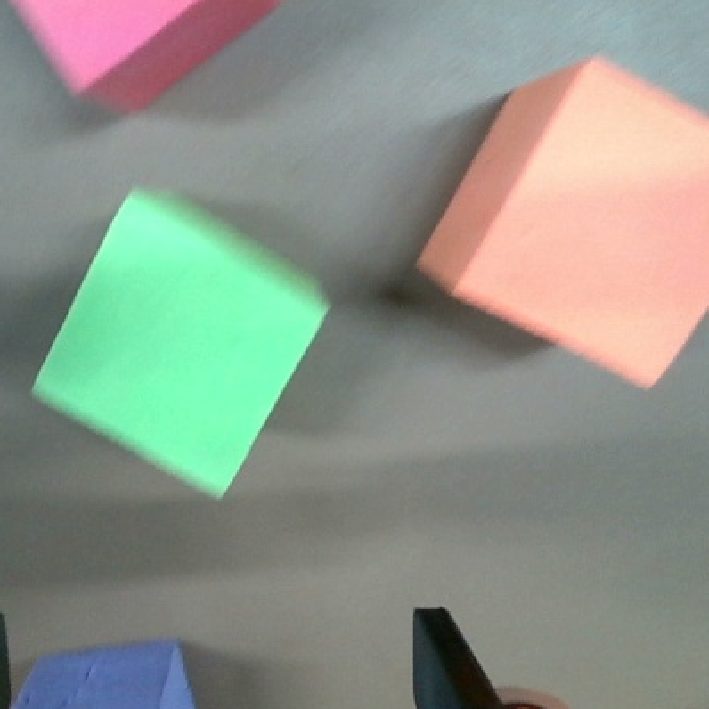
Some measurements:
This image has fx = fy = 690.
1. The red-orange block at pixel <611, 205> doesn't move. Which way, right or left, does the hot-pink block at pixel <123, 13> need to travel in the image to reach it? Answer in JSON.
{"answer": "right"}
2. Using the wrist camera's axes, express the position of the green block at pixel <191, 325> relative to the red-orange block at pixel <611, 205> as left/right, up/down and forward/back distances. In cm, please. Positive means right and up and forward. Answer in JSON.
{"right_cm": -10.4, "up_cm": -2.9, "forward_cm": 1.1}
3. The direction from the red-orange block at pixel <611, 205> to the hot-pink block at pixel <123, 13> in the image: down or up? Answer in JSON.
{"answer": "up"}
